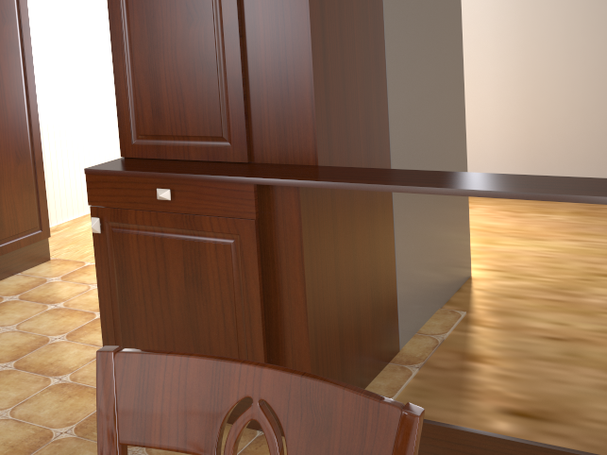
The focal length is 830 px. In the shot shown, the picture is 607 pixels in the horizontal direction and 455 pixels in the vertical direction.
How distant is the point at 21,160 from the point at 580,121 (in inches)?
134

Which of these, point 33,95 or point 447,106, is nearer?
point 447,106

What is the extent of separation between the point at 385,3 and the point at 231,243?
104 cm

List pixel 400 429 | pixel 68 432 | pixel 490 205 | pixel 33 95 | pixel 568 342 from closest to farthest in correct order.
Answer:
pixel 400 429 → pixel 68 432 → pixel 568 342 → pixel 33 95 → pixel 490 205

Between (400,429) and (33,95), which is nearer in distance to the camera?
(400,429)

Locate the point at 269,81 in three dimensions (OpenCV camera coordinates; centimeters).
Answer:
(-10, -43, 246)

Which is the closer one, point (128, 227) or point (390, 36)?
point (128, 227)

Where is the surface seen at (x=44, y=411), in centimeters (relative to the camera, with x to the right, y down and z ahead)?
(-85, 60, 281)

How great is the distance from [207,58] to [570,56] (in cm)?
342

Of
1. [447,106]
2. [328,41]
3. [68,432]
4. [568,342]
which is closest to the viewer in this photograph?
[328,41]

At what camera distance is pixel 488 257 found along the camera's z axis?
13.7 feet

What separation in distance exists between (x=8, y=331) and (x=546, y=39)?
3.67 metres

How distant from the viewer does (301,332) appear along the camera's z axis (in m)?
2.48

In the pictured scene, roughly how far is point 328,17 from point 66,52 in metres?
3.19

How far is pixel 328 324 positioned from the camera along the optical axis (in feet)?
8.50

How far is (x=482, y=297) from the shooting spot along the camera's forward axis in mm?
3659

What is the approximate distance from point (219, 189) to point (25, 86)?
219 cm

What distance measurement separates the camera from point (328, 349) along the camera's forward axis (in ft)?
8.54

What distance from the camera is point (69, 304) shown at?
3.79 metres

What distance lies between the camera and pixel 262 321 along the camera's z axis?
2.47 meters

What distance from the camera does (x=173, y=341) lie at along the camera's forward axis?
263 cm

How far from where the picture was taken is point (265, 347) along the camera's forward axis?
8.18 feet

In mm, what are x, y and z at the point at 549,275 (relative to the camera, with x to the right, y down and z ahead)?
(1099, 204, 3894)
